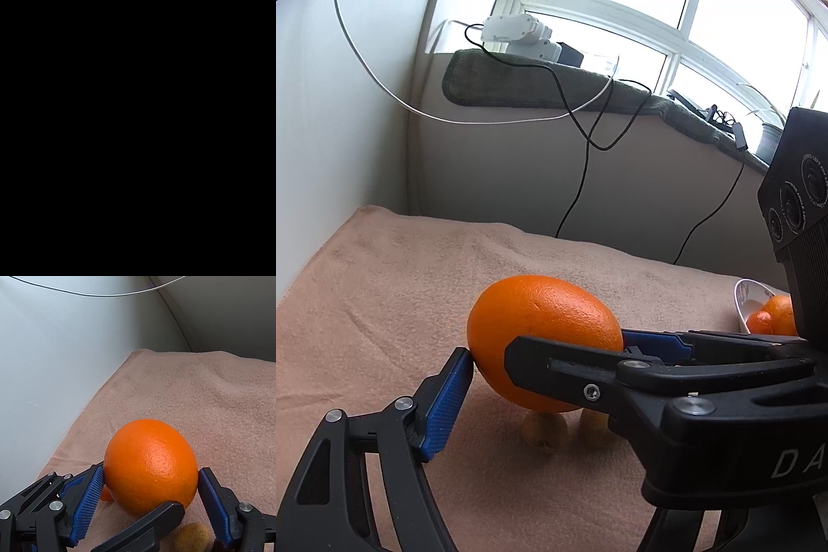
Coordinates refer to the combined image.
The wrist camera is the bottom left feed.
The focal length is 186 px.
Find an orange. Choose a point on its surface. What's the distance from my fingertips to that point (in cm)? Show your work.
Where the fingertips would meet: pixel (150, 473), depth ≈ 12.9 cm
Orange: pixel (150, 464), depth ≈ 9.7 cm
Forward = object depth - fingertip depth = 9.7 - 12.9 = -3.2 cm
Right of the fingertips ≈ 0.0 cm
Down from the fingertips ≈ -1.4 cm
Distance = sqrt(forward^2 + right^2 + down^2) = sqrt((-3.2)^2 + 0.0^2 + (-1.4)^2) = 3.5 cm
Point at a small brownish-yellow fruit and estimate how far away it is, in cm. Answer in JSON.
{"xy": [192, 539], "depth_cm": 10.6}
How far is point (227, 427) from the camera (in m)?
0.159
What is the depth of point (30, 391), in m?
0.228
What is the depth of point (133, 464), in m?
0.100
